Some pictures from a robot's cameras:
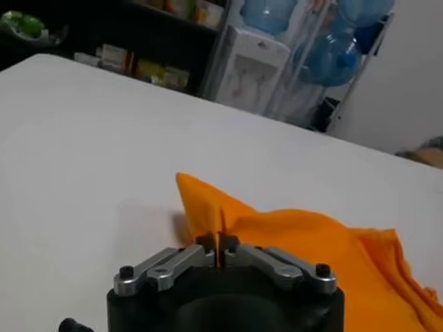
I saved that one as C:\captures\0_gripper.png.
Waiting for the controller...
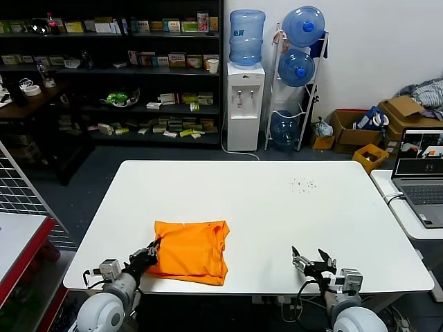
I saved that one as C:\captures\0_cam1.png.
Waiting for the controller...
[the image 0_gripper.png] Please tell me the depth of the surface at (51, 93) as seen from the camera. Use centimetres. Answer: 42 cm
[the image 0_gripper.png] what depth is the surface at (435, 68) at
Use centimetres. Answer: 206 cm
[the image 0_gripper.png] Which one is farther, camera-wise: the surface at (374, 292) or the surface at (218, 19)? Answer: The surface at (218, 19)
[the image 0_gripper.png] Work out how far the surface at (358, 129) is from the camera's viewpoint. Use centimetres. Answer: 224 cm
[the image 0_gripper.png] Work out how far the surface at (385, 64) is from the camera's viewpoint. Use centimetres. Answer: 201 cm
